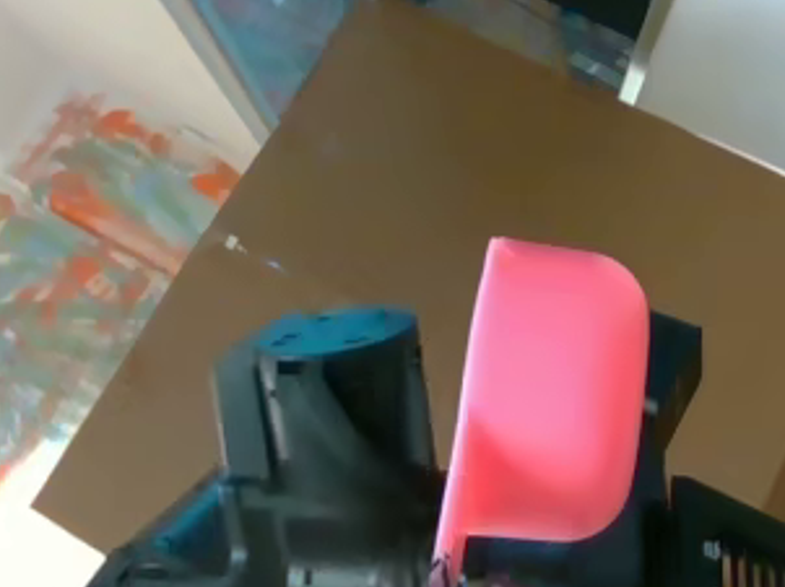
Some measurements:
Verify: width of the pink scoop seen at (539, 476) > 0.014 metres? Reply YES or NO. YES
